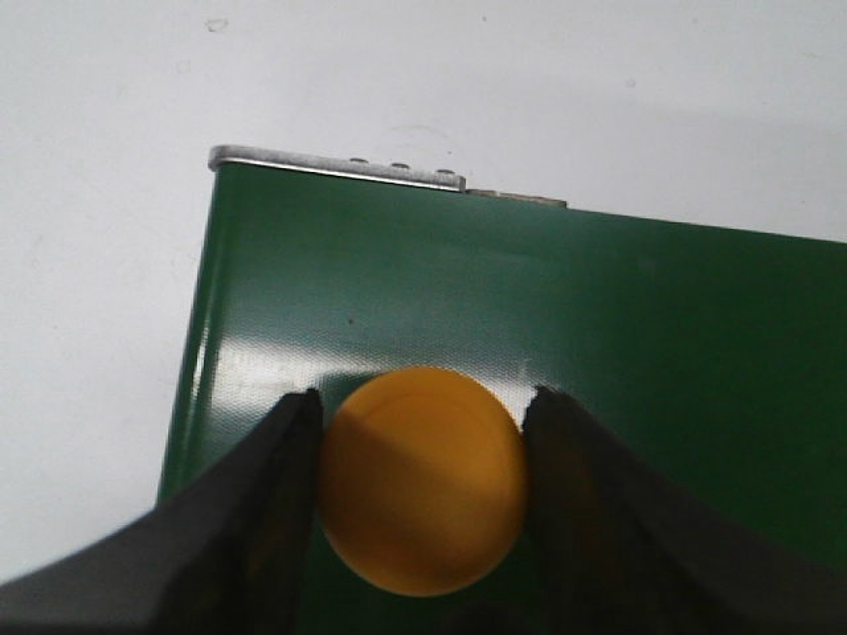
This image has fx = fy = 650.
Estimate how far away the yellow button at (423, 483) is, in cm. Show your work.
Actual span ≈ 4.2 cm
Edges: (423, 367), (423, 595)
Apparent span = 595 - 367 = 228 px
Distance from the camera = focal length · actual span / apparent span = 650 · 4.2 / 228 = 12.0 cm
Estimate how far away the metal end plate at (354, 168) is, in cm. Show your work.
Actual span ≈ 8.0 cm
Edges: (209, 156), (464, 178)
Apparent span = √((464 - 209)² + (178 - 156)²) = 256 px
Distance from the camera = focal length · actual span / apparent span = 650 · 8.0 / 256 = 20.3 cm
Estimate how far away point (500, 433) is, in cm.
12.5
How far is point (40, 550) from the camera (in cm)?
24.4
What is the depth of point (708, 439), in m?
0.195
